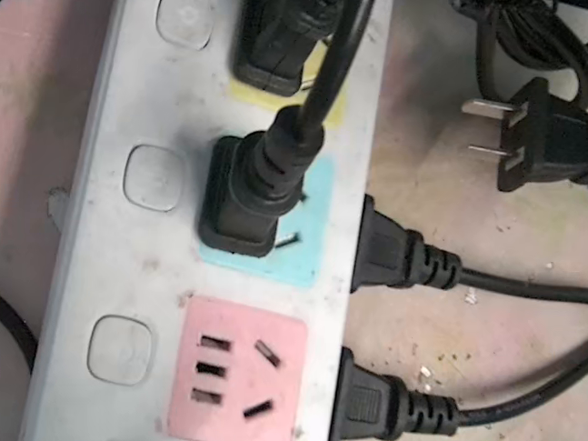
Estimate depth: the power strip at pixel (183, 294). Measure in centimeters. 14.8 cm
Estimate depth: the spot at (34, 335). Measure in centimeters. 16.4 cm
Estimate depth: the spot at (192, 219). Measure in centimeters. 15.1 cm
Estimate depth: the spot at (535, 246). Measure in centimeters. 23.0 cm
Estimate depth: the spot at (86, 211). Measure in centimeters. 14.1 cm
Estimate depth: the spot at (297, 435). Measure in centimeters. 15.5 cm
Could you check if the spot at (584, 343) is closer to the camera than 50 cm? yes
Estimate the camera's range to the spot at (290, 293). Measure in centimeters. 15.9 cm
